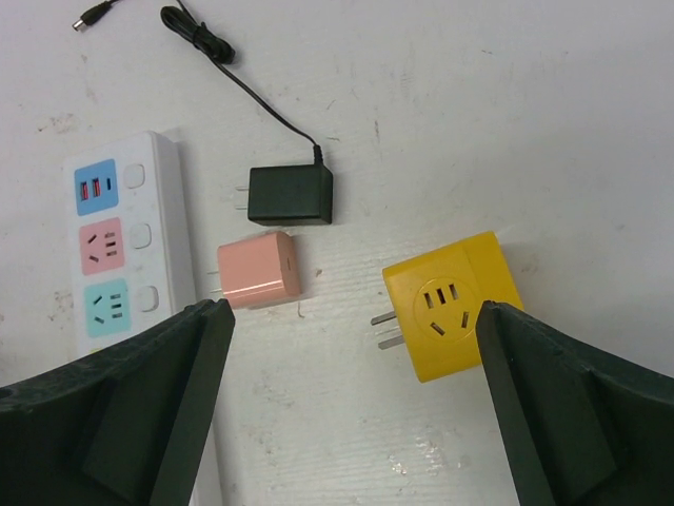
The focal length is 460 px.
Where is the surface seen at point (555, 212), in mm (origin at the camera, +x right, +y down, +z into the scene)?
(130, -24, 264)

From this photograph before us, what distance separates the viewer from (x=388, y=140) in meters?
0.299

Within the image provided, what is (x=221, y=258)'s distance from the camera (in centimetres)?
29.3

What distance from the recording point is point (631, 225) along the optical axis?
0.825 feet

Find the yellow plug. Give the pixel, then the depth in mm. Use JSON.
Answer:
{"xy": [455, 306], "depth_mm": 218}

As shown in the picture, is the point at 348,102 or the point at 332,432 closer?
the point at 332,432

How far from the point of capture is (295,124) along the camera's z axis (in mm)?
319

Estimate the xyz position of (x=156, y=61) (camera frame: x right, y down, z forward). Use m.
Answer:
(-0.139, -0.148, 0.359)

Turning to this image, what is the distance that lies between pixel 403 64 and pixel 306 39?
0.244 ft

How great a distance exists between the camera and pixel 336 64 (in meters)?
0.316

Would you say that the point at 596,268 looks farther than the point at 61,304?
No

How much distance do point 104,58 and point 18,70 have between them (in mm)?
88

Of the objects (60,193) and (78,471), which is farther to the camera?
(60,193)

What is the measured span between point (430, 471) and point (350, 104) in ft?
0.781

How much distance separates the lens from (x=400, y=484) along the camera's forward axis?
271 mm

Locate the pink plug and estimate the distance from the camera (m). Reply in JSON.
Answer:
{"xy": [257, 270], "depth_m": 0.284}

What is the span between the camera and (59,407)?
69 mm

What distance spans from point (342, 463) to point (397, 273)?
0.134 metres

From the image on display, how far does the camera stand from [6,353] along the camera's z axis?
0.366 m
